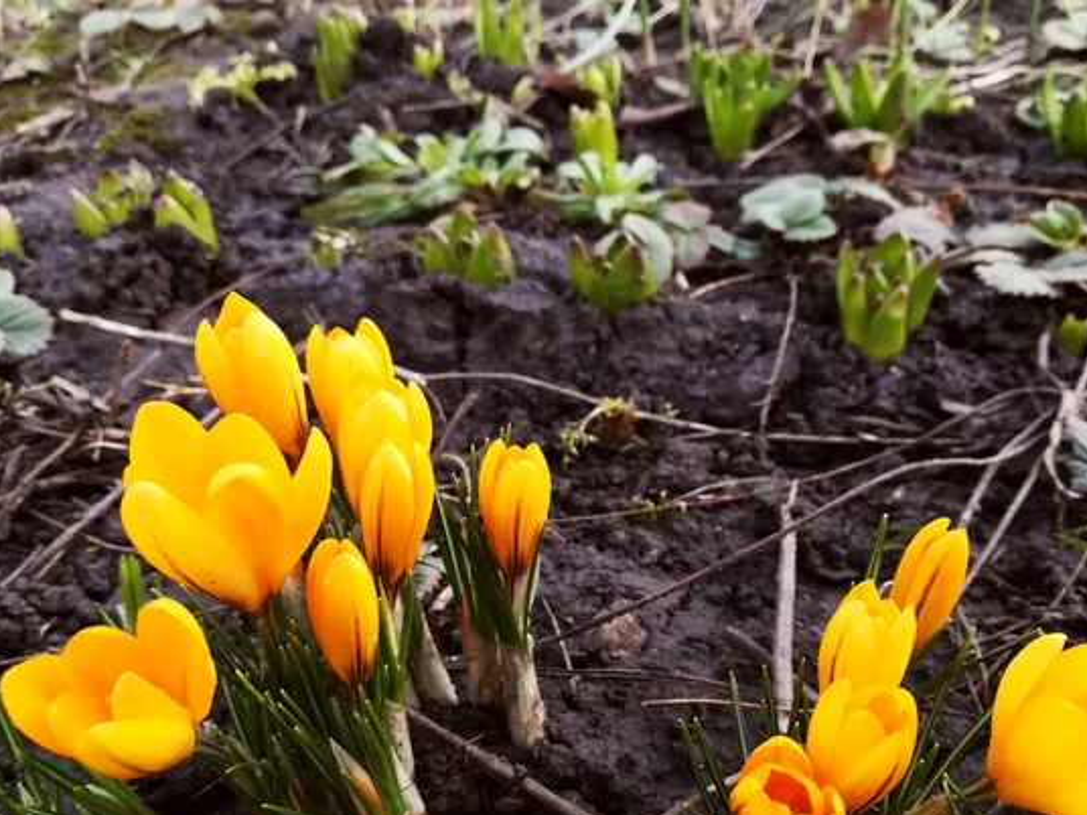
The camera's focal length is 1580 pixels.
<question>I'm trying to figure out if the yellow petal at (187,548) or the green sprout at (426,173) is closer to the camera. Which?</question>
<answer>yellow petal</answer>
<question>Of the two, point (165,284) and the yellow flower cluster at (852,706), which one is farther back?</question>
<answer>point (165,284)</answer>
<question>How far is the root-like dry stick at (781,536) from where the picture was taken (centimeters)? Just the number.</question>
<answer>42.9</answer>
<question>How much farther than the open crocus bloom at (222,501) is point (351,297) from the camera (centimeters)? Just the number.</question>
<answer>30.0</answer>
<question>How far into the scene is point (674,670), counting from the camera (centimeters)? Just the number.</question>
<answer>43.0</answer>
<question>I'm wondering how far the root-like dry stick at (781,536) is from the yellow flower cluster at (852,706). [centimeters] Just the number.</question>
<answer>11.6</answer>
